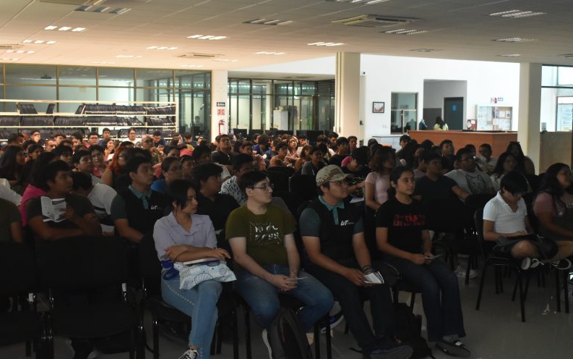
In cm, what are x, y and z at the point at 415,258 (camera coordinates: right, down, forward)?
(100, 60, 500)

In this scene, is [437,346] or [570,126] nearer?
[437,346]

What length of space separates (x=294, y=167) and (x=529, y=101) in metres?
12.9

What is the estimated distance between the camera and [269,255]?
463 cm

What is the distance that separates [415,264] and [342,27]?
25.7ft

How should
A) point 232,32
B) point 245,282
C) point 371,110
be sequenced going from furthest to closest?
point 371,110, point 232,32, point 245,282

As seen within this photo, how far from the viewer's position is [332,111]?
30.5 m

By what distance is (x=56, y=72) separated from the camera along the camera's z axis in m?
22.4

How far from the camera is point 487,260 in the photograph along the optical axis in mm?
5770

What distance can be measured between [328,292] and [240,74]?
23406 millimetres

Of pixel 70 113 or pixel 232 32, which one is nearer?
pixel 232 32

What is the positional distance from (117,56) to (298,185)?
12.8 m

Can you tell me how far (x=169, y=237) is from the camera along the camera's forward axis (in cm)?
439

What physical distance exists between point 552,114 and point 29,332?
2118 centimetres

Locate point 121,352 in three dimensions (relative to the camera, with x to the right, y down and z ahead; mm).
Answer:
(-1205, 1260, 4748)

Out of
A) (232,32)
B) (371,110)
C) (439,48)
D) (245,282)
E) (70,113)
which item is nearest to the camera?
(245,282)

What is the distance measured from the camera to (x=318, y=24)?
11.9m

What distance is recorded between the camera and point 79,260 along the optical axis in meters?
4.30

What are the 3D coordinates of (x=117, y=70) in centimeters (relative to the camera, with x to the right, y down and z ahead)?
(-620, -399, 2364)

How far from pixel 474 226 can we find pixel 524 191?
3.85 feet

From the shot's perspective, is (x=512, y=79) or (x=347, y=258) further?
(x=512, y=79)

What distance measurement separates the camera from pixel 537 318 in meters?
5.66

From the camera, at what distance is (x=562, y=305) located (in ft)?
19.8
